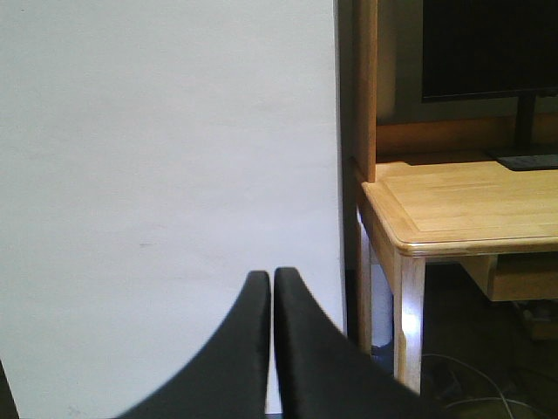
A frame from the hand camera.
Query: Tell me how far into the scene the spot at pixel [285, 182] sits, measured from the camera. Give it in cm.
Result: It's roughly 92.7 centimeters from the lens.
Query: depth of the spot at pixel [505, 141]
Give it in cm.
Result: The camera is 109.6 centimeters from the spot at pixel [505, 141].
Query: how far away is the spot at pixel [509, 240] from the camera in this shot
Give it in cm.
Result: 64.2 centimeters.
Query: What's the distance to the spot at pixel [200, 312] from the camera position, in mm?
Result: It's 1040 millimeters away.
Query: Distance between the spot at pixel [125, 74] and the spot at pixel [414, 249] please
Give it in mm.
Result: approx 629 millimeters
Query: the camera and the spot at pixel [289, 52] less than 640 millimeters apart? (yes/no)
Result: no
